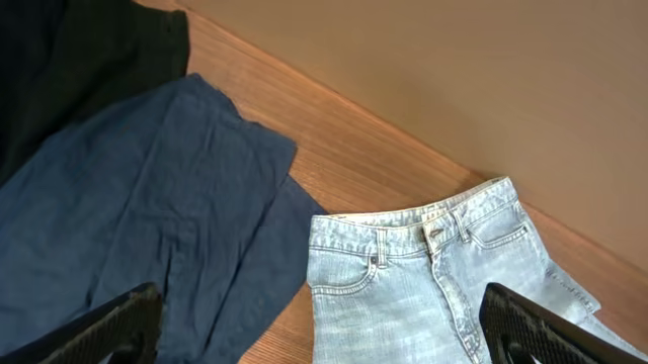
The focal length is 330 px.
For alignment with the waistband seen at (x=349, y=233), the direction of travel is right.
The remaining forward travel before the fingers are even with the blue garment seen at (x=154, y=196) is 22.6 centimetres.
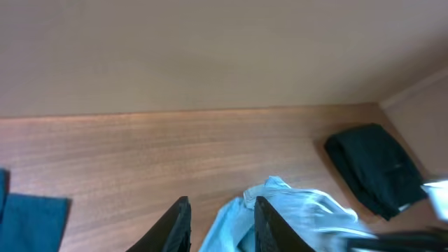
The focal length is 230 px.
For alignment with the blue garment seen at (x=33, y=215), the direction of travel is left.
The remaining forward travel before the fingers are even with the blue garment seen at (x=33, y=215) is 19.3 centimetres.
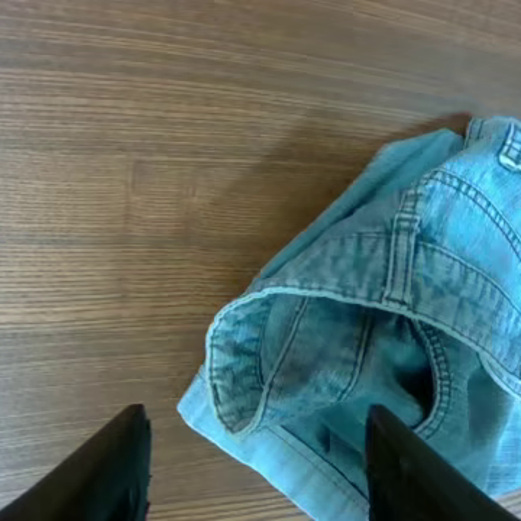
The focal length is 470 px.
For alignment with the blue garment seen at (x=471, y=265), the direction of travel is right.
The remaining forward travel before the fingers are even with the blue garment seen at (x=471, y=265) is 14.7 centimetres.
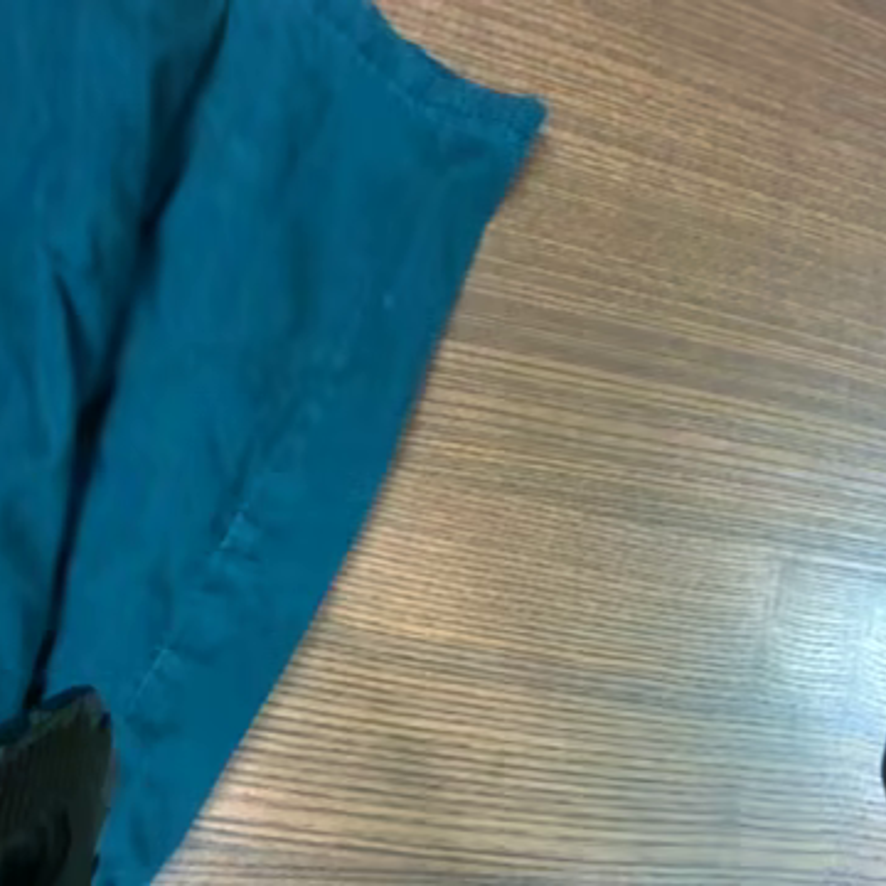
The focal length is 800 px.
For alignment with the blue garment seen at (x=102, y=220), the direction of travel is left.
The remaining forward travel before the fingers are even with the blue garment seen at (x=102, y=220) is 11.0 centimetres.
